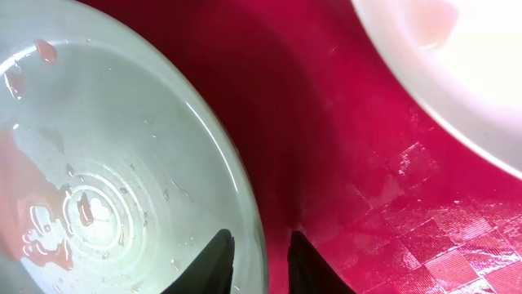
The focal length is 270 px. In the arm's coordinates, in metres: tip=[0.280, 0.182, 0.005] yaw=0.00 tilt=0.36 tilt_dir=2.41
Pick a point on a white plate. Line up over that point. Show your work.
White plate: at (457, 73)
Going straight down, the gripper lands at: (264, 231)
Gap right in the picture ≈ 0.057 m
Gap up in the picture ≈ 0.059 m
Picture right, in the arm's axes = (cos(yaw), sin(yaw)) = (cos(0.00), sin(0.00)) = (1.000, 0.000)
Picture up, in the arm's axes = (-sin(yaw), cos(yaw)) = (0.000, 1.000)
Move = gap right × picture right + gap up × picture up = 0.057 × (1.000, 0.000) + 0.059 × (0.000, 1.000) = (0.057, 0.059) m
New position = tip + move = (0.280, 0.182) + (0.057, 0.059) = (0.337, 0.241) m
Distance to move = √(0.057² + 0.059²) = 0.082 m
Lined up already (within 0.02 m)? 0.082 ≥ 0.02, so no
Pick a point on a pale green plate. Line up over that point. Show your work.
Pale green plate: at (106, 163)
Going straight down, the gripper lands at: (264, 231)
Gap right in the picture ≈ -0.074 m
Gap up in the picture ≈ 0.022 m
Picture right, in the arm's axes = (cos(yaw), sin(yaw)) = (cos(0.00), sin(0.00)) = (1.000, 0.000)
Picture up, in the arm's axes = (-sin(yaw), cos(yaw)) = (0.000, 1.000)
Move = gap right × picture right + gap up × picture up = -0.074 × (1.000, 0.000) + 0.022 × (0.000, 1.000) = (-0.074, 0.022) m
New position = tip + move = (0.280, 0.182) + (-0.074, 0.022) = (0.206, 0.204) m
Distance to move = √((-0.074)² + 0.022²) = 0.077 m
Lined up already (within 0.02 m)? 0.077 ≥ 0.02, so no
